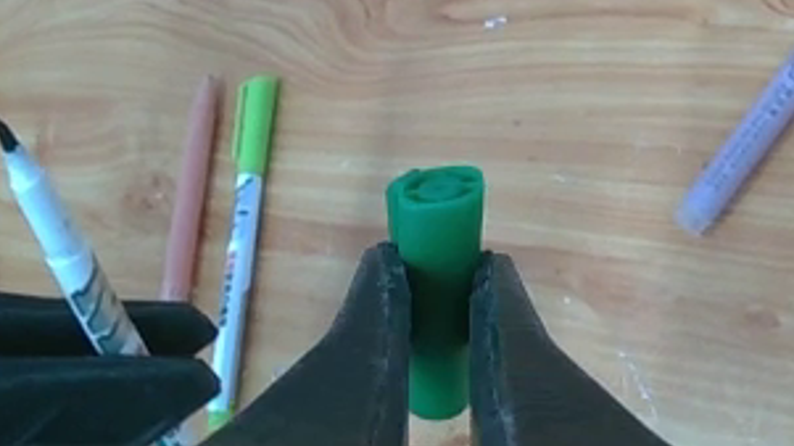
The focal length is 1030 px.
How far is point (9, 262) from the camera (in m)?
0.50
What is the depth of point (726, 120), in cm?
31.5
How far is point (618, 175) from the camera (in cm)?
33.1
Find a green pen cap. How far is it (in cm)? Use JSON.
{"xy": [436, 209], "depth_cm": 13.4}
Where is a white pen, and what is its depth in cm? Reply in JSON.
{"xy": [72, 257], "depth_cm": 23.2}
